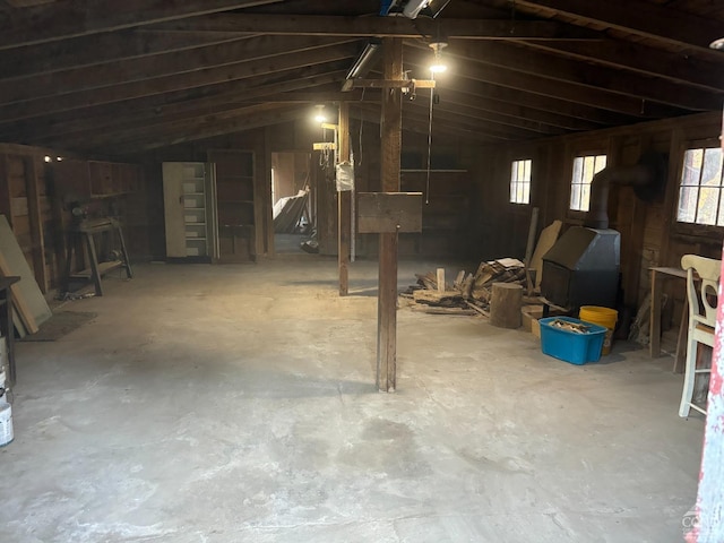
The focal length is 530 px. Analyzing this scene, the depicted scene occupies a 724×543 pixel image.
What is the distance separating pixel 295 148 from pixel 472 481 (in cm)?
810

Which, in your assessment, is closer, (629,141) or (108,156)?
(629,141)

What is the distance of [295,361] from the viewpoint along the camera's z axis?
4.50m

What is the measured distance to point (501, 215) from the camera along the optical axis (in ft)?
30.7

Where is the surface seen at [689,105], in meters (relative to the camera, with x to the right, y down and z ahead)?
(2.75, -1.39, 4.48)

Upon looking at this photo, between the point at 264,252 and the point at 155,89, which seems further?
the point at 264,252

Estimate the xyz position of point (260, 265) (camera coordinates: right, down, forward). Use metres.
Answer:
(-1.80, -0.11, 9.48)

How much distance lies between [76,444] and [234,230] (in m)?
7.06

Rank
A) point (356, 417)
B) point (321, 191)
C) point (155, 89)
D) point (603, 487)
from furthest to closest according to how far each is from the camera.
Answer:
point (321, 191), point (155, 89), point (356, 417), point (603, 487)

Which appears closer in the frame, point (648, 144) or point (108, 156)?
point (648, 144)

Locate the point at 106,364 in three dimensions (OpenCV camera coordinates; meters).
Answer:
(-2.10, 0.77, 4.39)

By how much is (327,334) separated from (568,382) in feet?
7.51

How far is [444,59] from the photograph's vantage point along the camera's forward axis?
4859 millimetres

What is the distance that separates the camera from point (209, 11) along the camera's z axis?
126 inches

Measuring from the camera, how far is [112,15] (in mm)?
3098

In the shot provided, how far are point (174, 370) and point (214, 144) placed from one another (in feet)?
20.6

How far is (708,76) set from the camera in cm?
405

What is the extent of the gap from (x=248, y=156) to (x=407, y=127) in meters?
2.95

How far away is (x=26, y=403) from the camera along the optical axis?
3.62 metres

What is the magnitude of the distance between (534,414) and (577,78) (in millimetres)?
2915

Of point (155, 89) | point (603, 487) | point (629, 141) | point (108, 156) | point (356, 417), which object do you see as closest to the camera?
point (603, 487)

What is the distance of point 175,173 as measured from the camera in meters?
9.25

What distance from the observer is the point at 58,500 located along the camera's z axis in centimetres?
253
